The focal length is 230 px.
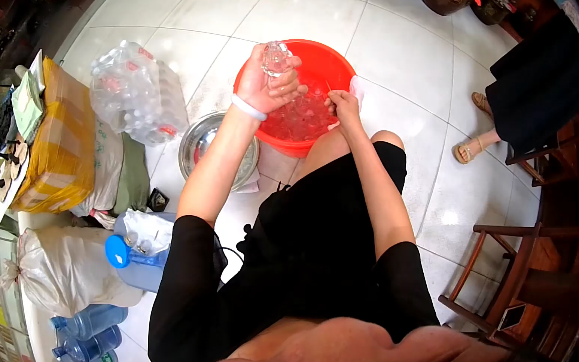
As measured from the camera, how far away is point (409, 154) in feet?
2.817

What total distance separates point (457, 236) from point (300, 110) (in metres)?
0.879

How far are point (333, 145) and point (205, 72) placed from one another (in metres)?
0.815

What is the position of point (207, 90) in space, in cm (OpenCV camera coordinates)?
(-37.7, -42.2, 96.8)

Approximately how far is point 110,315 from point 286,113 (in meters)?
1.176

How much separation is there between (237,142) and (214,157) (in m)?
0.042

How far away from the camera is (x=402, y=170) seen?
1.579 ft

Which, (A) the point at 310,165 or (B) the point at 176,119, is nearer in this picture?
(A) the point at 310,165

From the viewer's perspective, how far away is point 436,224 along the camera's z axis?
823 millimetres

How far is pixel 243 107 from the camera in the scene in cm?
31.4

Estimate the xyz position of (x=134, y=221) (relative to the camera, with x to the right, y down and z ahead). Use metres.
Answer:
(-0.463, 0.128, 0.570)

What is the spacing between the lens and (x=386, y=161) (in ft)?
1.563

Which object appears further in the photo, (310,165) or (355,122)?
(310,165)

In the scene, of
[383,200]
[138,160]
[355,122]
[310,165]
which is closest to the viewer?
[383,200]

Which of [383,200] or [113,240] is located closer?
[383,200]

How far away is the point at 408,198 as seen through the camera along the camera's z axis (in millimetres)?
841

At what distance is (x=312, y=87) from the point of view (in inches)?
30.98

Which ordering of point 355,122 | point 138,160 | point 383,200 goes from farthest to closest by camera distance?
point 138,160 > point 355,122 > point 383,200

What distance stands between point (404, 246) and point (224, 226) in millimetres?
696

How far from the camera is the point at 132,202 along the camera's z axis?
761 millimetres

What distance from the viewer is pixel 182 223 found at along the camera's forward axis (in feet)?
1.112

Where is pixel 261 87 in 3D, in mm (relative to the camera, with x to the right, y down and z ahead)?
(-39, -135, 312)

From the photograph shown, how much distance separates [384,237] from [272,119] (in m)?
0.603
